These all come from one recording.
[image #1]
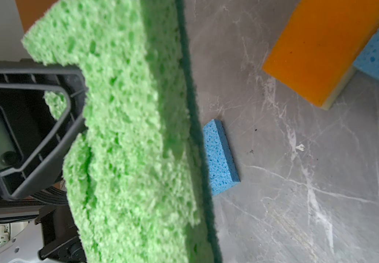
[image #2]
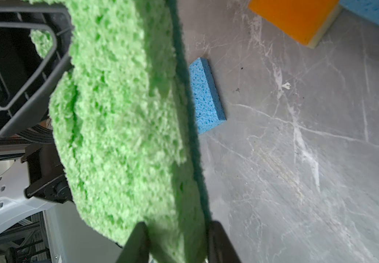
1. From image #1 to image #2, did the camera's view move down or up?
down
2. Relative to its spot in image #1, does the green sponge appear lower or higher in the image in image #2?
higher
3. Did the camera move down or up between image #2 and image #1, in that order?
up
